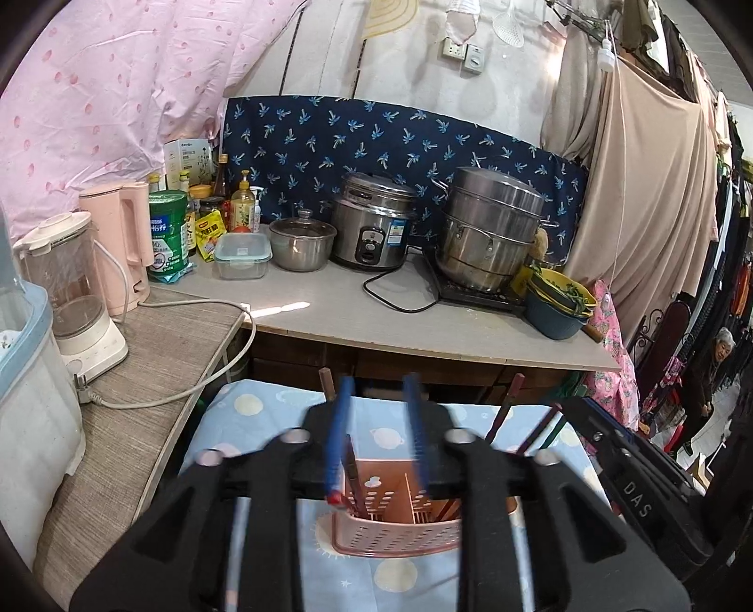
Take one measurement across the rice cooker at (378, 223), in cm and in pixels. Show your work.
True size ≈ 22.8 cm
Endpoints: (332, 215), (410, 230)
Size in pixels = √((410 − 332)² + (230 − 215)²) = 79 px
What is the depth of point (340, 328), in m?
0.585
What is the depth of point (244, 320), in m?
0.541
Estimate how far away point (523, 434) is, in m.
0.449
